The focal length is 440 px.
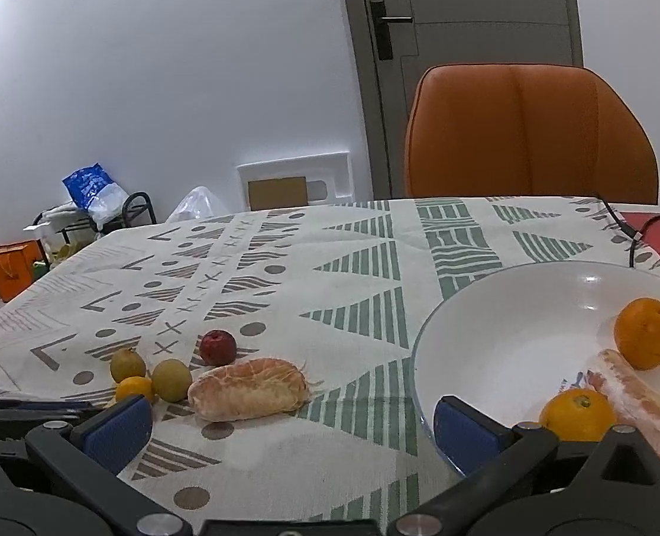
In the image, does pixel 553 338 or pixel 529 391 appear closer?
pixel 529 391

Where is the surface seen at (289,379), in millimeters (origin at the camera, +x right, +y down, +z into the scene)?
(-22, 63, 244)

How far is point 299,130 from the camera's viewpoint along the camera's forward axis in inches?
66.48

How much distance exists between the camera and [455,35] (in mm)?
1428

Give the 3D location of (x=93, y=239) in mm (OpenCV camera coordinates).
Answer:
(-1141, -149, 1921)

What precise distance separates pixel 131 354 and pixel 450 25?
5.263 feet

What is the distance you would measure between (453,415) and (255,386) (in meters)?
0.151

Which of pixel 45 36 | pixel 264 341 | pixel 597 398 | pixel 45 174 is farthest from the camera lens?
pixel 45 174

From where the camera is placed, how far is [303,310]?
0.322 m

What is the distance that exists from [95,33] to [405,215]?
6.114 feet

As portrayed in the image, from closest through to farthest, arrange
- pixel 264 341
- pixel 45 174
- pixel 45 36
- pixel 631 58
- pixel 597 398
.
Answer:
pixel 597 398
pixel 264 341
pixel 631 58
pixel 45 36
pixel 45 174

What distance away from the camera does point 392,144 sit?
5.429ft

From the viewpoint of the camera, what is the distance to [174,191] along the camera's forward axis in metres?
1.875

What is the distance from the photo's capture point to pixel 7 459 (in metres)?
0.064

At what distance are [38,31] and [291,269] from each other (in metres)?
2.160

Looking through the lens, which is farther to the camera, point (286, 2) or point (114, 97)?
point (114, 97)

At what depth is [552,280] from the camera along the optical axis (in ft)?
0.857

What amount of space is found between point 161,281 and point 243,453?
246mm

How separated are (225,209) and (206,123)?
375mm

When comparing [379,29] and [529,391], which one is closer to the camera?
[529,391]

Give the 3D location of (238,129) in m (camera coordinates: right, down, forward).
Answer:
(-0.367, -0.568, 1.719)

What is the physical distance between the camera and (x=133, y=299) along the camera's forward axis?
384 mm

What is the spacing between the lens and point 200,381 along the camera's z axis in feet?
0.798
